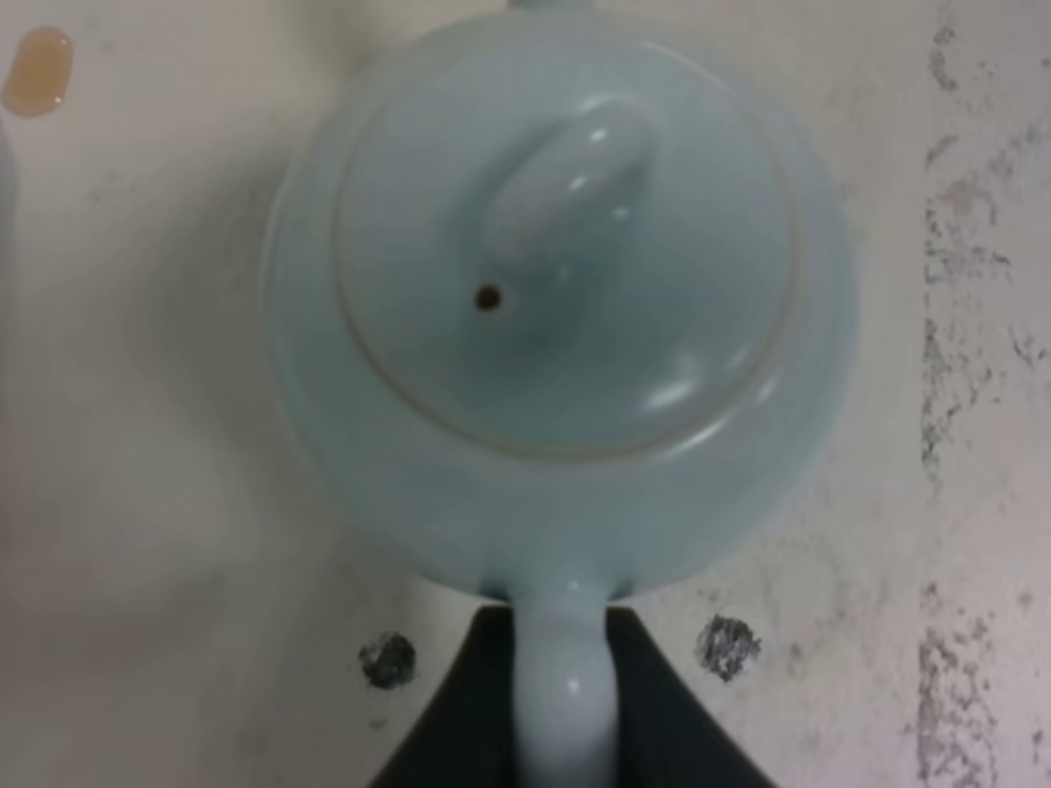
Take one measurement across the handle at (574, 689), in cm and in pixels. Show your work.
Actual size: about 1.0 cm
Edges: (513, 689), (616, 689)
Size in pixels = 616 - 513 = 103 px
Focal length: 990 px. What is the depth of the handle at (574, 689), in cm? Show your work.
Depth = focal length * actual size / size in pixels = 990 * 1.0 / 103 = 9.6 cm
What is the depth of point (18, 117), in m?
0.191
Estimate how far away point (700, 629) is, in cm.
18.2
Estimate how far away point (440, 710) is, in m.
0.095
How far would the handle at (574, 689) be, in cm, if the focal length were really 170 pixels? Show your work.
Depth = focal length * actual size / size in pixels = 170 * 1.0 / 103 = 1.7 cm
